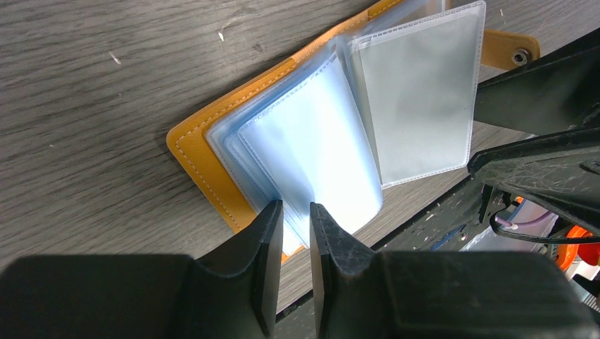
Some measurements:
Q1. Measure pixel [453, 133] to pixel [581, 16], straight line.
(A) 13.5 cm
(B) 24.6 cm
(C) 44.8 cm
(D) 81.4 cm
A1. B

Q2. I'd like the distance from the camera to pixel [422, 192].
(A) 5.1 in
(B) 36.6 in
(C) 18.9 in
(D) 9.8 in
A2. D

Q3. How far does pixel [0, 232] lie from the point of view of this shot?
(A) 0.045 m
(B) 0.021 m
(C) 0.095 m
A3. C

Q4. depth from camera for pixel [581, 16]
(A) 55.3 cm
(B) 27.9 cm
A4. B

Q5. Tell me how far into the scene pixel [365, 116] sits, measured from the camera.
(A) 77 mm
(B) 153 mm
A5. B

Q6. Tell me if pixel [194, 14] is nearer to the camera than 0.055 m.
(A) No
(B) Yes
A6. A

